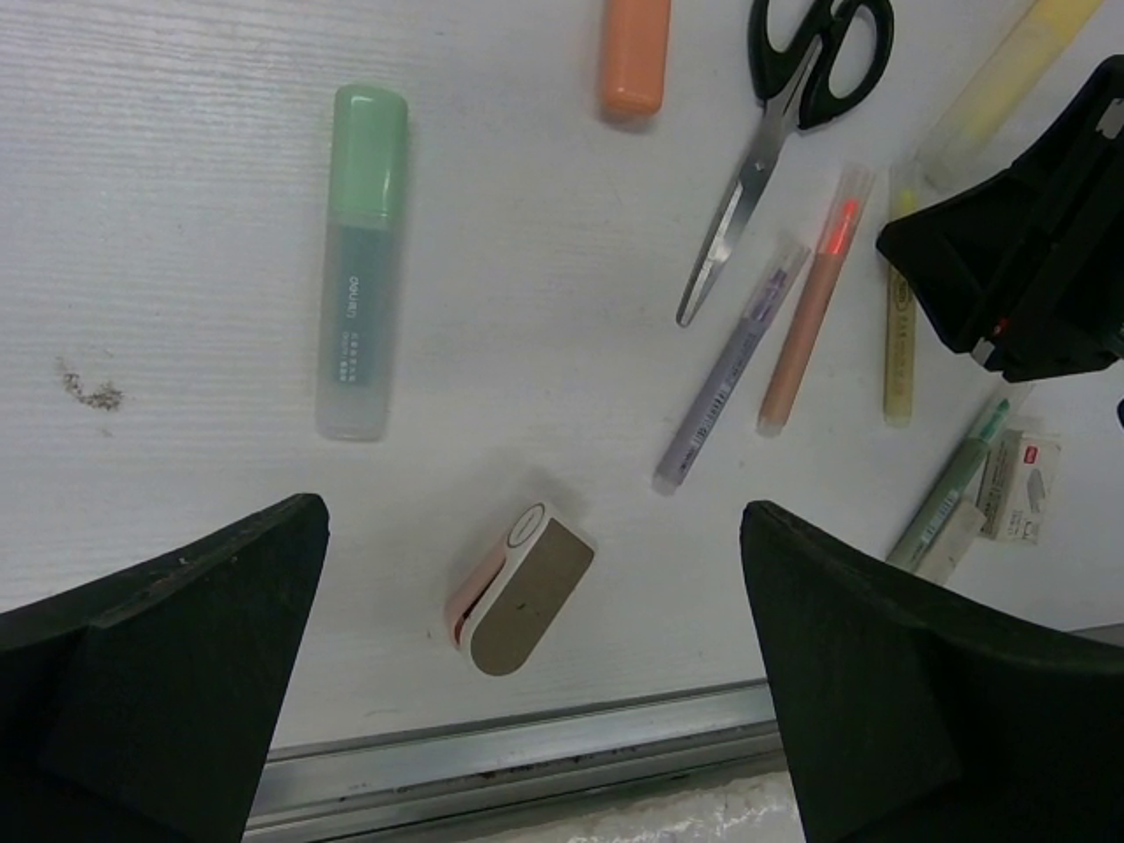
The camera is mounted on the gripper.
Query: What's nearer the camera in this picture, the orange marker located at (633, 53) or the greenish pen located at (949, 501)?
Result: orange marker
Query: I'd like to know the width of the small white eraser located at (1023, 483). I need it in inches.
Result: 1.3
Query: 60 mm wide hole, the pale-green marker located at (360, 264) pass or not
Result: yes
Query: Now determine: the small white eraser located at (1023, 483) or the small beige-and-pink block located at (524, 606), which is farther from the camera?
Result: small white eraser
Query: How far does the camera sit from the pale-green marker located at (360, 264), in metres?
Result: 0.230
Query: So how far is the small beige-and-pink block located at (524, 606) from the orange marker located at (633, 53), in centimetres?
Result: 20.2
